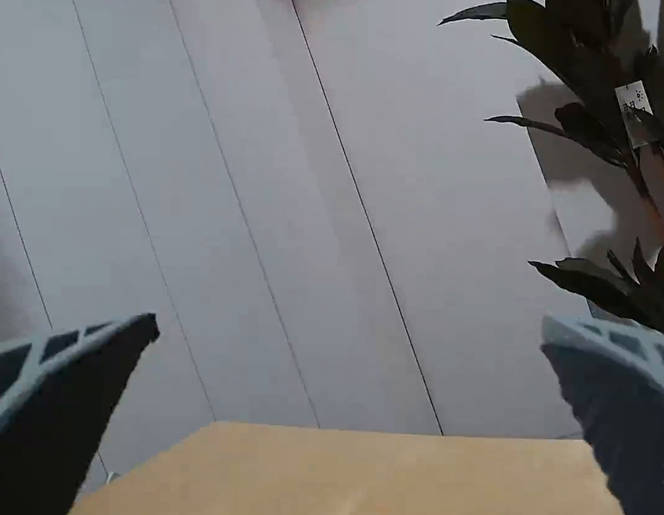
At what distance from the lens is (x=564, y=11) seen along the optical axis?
41.93 inches

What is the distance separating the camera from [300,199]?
212.1 centimetres

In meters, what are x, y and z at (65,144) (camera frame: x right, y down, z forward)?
(-0.876, -0.349, 1.909)

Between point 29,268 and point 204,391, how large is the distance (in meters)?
0.715

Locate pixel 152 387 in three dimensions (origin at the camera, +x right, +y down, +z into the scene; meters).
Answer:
(-0.584, 0.432, 2.000)

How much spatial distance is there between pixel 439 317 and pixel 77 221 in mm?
1237

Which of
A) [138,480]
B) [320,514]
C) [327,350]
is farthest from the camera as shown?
[327,350]

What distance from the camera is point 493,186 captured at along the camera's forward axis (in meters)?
1.776

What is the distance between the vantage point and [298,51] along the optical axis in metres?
2.080

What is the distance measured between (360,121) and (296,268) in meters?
0.591

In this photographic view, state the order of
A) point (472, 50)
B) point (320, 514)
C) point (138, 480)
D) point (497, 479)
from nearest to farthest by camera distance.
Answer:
point (497, 479) → point (320, 514) → point (138, 480) → point (472, 50)

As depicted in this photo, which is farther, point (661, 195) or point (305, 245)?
point (305, 245)

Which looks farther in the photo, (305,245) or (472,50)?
(305,245)

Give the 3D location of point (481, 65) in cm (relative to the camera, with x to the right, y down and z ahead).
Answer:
(43.5, -54.6, 166.8)

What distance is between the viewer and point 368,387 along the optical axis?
2.179 m

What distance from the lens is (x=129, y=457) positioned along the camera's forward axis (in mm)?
1915

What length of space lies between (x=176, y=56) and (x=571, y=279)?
1698 millimetres

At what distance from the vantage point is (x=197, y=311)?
7.067 feet

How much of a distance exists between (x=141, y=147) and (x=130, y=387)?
2.643 feet

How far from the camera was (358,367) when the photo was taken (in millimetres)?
2183

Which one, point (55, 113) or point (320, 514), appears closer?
point (320, 514)

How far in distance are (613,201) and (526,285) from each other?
1.623 ft

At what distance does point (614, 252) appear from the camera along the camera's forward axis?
4.605ft
